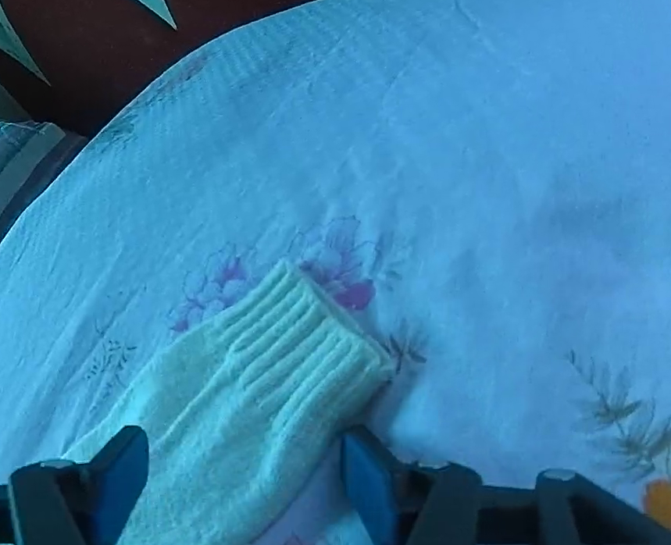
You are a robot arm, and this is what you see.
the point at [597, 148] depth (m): 0.180
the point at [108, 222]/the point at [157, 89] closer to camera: point at [108, 222]
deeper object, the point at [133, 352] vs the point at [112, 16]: point at [112, 16]
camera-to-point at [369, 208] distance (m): 0.218
